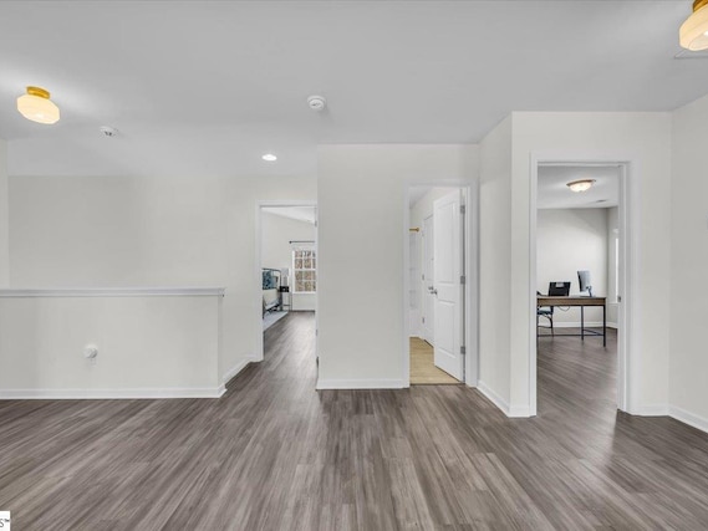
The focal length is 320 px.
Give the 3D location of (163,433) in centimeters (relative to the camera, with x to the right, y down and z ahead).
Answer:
(-140, 123, 230)

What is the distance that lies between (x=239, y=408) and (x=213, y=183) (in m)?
2.93

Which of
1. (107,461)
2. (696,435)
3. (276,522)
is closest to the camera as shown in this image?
(276,522)

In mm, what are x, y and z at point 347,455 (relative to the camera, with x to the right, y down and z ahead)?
(-43, 1211, 2020)

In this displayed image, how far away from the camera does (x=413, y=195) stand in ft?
17.3

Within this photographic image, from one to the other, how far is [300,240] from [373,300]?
7.16 meters

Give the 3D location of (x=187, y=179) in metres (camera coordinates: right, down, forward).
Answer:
(-2.26, -1.16, 4.23)

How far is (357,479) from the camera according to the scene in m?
1.80

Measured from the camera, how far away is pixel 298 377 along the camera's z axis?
3594 mm

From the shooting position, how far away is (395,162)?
10.6 feet

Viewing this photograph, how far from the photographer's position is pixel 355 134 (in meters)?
2.99

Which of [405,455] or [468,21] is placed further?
[405,455]

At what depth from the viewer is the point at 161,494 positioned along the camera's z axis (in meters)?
1.66

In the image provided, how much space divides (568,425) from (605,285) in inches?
227

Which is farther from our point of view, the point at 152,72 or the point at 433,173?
the point at 433,173

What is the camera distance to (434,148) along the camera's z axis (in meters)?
3.24

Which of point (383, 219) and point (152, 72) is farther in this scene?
point (383, 219)

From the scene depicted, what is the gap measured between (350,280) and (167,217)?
9.17ft

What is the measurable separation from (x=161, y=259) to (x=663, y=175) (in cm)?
542

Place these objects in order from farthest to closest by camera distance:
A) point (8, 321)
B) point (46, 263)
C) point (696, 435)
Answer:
point (46, 263) > point (8, 321) > point (696, 435)

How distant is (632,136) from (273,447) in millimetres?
3700

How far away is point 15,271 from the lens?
4130 mm

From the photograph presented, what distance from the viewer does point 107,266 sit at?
4.19 meters
